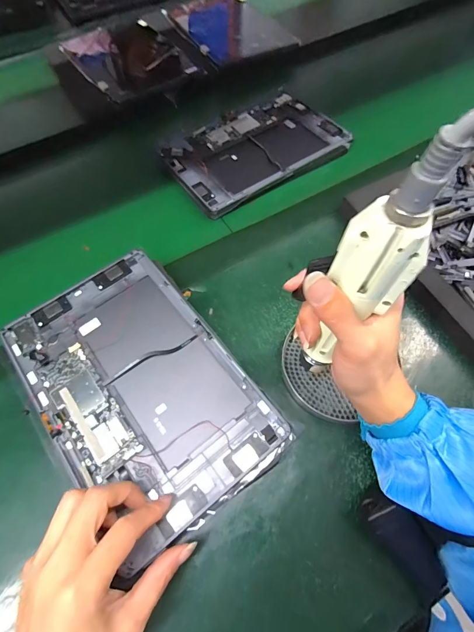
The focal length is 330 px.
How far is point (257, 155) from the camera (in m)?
0.484
